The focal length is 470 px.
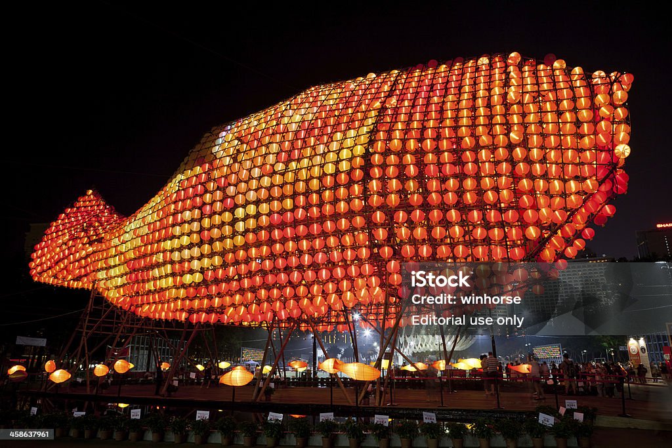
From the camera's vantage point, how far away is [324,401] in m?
18.1

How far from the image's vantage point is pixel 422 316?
16.7 m

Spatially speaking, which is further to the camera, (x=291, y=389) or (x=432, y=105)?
(x=291, y=389)

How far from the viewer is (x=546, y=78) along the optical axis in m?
16.6

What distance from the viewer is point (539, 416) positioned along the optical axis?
38.5 ft

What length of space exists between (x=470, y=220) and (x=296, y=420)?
822 centimetres

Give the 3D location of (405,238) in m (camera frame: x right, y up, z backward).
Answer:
(2.39, -0.50, -16.20)

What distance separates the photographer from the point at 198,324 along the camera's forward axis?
24156 mm

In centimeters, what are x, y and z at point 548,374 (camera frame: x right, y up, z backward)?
(764, -542, -1683)

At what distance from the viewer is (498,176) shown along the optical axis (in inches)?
605

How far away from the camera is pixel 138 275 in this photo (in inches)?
952

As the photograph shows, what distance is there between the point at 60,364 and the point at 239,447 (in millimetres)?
19974

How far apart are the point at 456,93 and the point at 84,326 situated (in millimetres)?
23972

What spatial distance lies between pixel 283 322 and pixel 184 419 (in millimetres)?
9924

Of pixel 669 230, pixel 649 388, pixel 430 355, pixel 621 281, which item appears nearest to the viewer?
pixel 621 281

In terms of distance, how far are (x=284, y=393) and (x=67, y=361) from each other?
56.8 feet

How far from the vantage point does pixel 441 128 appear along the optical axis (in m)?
16.2

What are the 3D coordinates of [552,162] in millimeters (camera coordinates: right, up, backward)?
(7040, 1981, -15219)

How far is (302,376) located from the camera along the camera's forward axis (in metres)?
35.7

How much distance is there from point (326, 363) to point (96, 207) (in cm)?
2199

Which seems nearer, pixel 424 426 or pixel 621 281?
pixel 424 426

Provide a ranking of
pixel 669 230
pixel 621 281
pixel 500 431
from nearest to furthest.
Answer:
pixel 500 431 < pixel 621 281 < pixel 669 230

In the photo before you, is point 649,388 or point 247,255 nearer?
point 247,255
